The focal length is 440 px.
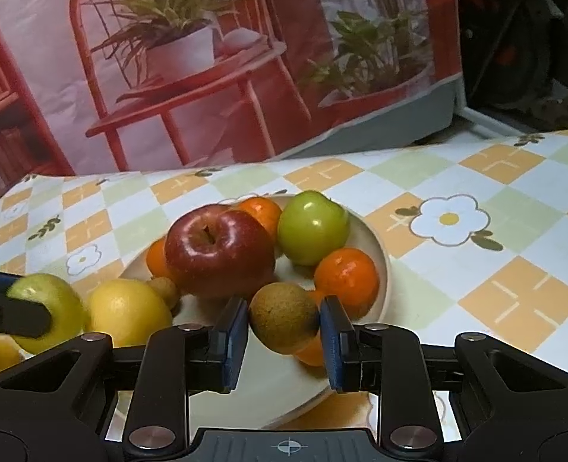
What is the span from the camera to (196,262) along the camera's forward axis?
26.0 centimetres

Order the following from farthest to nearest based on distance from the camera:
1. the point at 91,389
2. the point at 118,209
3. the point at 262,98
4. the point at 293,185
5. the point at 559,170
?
the point at 262,98 > the point at 118,209 > the point at 293,185 > the point at 559,170 > the point at 91,389

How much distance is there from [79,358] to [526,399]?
0.08m

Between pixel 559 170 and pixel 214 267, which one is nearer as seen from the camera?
pixel 214 267

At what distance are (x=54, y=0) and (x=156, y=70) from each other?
0.860 ft

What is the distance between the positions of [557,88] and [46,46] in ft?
4.25

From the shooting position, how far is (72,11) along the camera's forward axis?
2.325ft

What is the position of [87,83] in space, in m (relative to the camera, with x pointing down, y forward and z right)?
(-0.290, 0.794, -0.396)

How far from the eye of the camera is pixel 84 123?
0.83 meters

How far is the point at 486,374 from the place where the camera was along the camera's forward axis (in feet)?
0.24

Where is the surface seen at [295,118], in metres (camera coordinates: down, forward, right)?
(-0.263, 1.023, 0.027)

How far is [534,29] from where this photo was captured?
913 millimetres

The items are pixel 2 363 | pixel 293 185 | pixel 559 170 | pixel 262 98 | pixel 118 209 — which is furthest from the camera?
pixel 262 98

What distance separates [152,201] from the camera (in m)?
0.45

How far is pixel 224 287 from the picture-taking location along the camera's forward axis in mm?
260

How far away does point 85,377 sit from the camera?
7.5 centimetres

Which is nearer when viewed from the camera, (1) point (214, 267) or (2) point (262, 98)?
(1) point (214, 267)

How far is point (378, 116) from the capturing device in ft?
3.65

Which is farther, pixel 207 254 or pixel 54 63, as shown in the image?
pixel 54 63

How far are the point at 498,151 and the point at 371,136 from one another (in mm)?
818

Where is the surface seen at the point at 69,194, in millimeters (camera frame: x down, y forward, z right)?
(-46, 540, -284)

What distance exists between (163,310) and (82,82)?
0.71 meters
